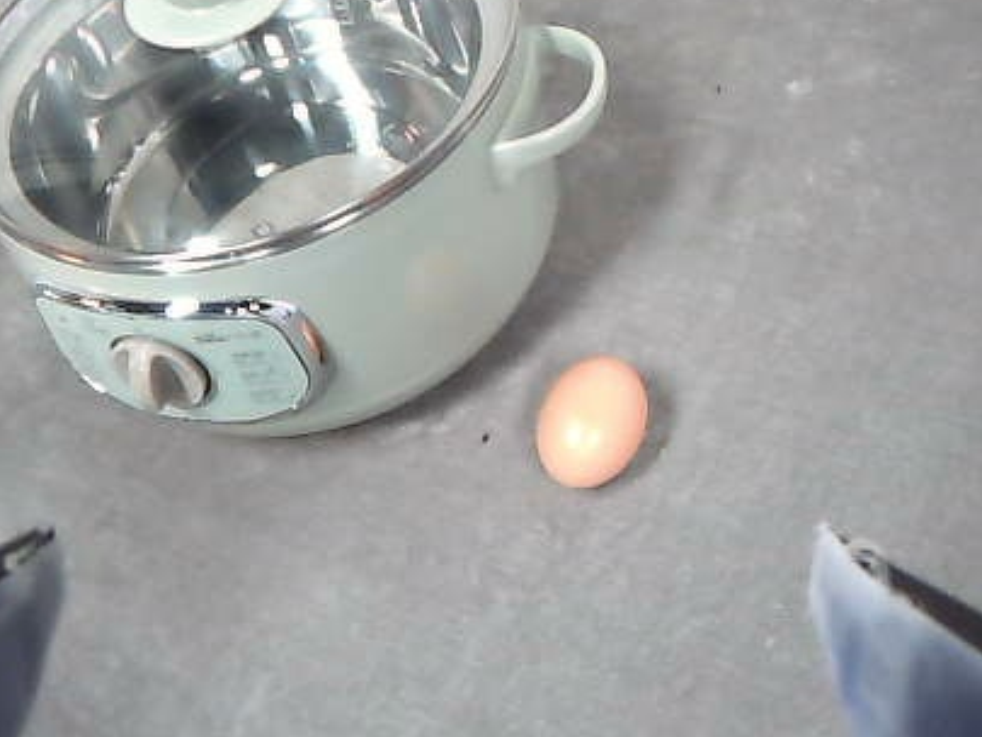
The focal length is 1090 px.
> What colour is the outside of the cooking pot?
Pale mint green
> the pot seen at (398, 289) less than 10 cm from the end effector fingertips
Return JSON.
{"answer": false}
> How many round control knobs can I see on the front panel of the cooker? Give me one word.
One
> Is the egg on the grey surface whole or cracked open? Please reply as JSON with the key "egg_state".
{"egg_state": "whole"}
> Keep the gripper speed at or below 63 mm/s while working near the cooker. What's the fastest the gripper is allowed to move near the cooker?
The gripper may move at up to 63 mm/s near the cooker.
